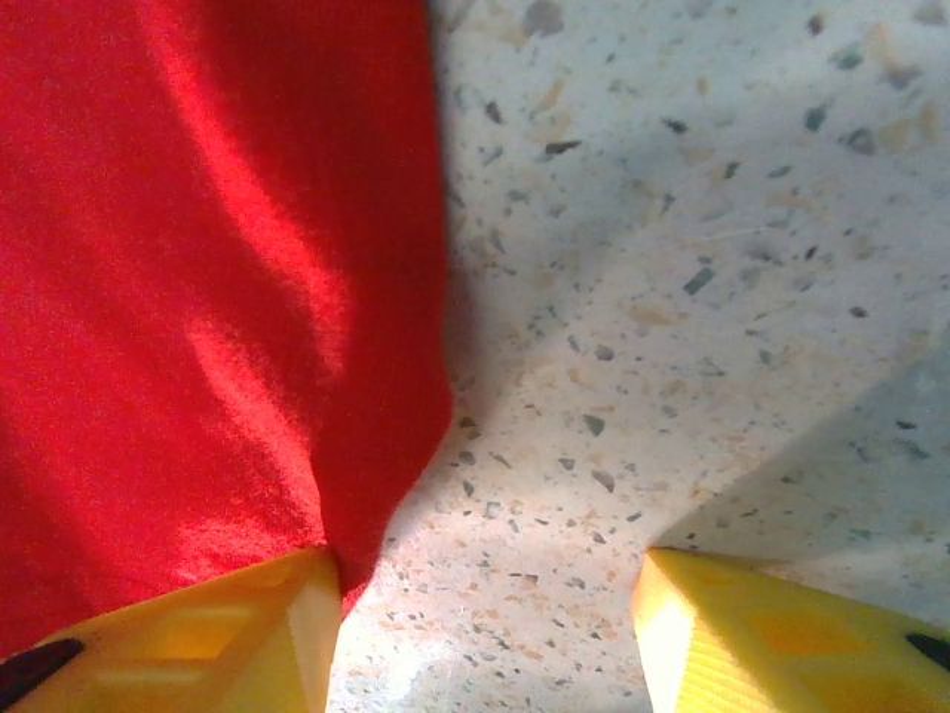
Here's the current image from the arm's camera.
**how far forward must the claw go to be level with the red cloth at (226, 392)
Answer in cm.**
1.0 cm

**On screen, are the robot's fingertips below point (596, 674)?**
No

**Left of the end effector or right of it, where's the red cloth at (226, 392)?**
Left

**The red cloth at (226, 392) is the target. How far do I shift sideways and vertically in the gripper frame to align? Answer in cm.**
Left: 4.0 cm; up: 2.8 cm

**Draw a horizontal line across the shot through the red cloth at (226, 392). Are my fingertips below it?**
Yes

